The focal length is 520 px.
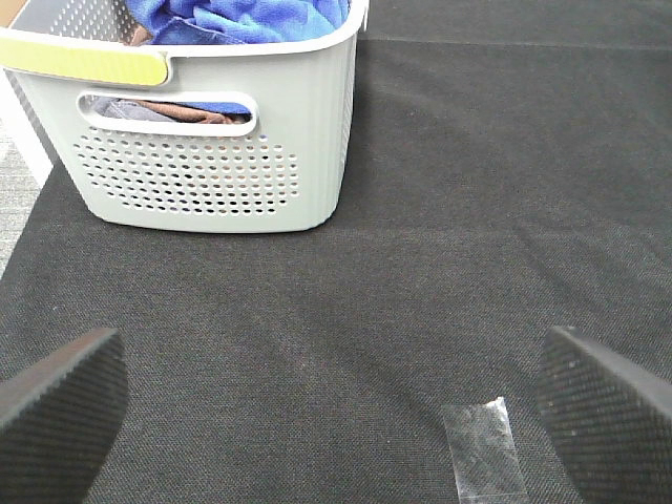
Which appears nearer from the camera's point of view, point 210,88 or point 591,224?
point 210,88

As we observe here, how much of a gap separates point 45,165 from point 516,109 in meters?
0.541

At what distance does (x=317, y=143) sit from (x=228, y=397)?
19.5cm

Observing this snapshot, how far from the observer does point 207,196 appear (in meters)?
0.422

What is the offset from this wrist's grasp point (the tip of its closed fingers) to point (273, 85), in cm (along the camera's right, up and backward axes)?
(-3.9, 12.4, -21.5)

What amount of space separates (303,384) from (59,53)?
0.883 ft

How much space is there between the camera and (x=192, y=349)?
393 millimetres

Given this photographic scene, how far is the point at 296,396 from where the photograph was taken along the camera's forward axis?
0.370 meters

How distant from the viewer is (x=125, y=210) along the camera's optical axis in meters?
0.445

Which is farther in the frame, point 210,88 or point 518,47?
point 518,47

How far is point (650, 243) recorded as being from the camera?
0.469m

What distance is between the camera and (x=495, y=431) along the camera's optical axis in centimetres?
35.7

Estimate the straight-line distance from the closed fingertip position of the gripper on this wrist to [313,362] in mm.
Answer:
275

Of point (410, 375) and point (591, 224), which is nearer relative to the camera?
point (410, 375)

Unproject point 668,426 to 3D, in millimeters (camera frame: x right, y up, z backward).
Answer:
(51, -30, -80)

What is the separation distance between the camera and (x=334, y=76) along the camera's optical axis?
350 mm

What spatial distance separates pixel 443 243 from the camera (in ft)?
1.526

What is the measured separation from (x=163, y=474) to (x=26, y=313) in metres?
0.178

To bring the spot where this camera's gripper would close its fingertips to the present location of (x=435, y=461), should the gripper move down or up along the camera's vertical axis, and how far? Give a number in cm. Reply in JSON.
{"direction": "down", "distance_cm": 12.1}

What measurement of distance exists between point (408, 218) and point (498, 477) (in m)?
0.227

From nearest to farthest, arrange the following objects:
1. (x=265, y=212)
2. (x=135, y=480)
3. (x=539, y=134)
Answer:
(x=135, y=480)
(x=265, y=212)
(x=539, y=134)

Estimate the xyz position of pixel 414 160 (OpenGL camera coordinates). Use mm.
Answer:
(83, 72, -537)

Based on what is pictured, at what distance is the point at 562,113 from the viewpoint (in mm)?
592

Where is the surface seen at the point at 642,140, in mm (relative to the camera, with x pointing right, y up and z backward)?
(331, 96, -563)

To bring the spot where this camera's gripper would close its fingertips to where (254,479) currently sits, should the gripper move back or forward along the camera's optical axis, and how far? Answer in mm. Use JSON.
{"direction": "forward", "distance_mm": 212}

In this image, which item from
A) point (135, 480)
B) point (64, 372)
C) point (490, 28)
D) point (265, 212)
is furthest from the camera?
point (490, 28)

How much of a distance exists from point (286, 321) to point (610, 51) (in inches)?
22.49
